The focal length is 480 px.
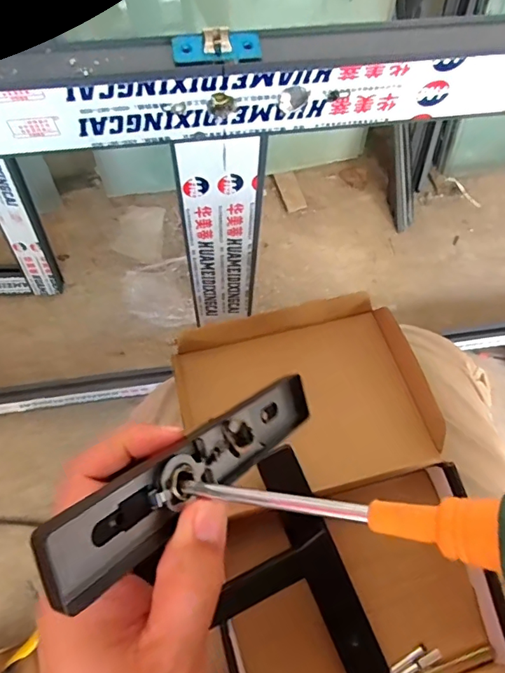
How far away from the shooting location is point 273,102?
0.34 m

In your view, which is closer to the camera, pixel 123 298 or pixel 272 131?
pixel 272 131

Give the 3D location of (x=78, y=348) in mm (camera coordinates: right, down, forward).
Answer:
(-348, 25, 960)

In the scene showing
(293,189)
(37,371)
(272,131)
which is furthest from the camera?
(293,189)

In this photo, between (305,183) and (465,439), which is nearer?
(465,439)

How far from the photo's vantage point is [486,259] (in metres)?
1.09

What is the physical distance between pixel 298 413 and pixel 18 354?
0.81 metres

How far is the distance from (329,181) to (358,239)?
170 millimetres

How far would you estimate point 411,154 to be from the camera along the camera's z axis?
1037 mm

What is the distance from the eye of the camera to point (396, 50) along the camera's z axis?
1.086 feet

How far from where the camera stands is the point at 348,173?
1152mm

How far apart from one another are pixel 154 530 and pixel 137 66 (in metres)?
0.28

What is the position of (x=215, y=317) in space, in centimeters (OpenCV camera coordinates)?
(-4.9, -2.6, 64.4)

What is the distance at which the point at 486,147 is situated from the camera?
4.823 feet

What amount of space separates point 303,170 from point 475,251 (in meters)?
0.44

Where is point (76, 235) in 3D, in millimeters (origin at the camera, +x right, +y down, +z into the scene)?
(-394, -226, 1069)

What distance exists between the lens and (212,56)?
31.1cm

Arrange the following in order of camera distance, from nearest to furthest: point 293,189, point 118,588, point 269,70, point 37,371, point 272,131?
point 118,588
point 269,70
point 272,131
point 37,371
point 293,189

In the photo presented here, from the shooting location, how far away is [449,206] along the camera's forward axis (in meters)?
1.13

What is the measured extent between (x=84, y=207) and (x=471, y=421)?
967mm

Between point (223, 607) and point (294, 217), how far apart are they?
0.90m

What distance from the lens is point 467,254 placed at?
1.10m

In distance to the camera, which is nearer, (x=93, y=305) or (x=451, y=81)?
(x=451, y=81)
